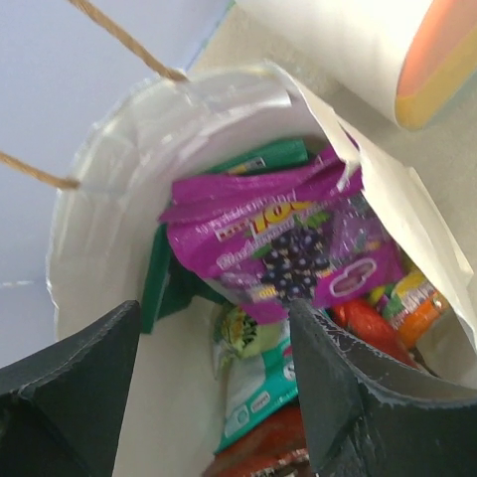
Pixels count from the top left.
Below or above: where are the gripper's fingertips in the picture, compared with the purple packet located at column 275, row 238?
below
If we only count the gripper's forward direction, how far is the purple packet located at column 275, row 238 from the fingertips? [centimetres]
9.2 centimetres
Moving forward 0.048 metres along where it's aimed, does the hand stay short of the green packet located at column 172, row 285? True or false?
true
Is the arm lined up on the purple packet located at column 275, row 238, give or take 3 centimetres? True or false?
false
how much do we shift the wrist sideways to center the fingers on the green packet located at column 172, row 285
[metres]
0.041 metres left
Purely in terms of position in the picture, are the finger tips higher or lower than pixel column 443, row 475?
higher
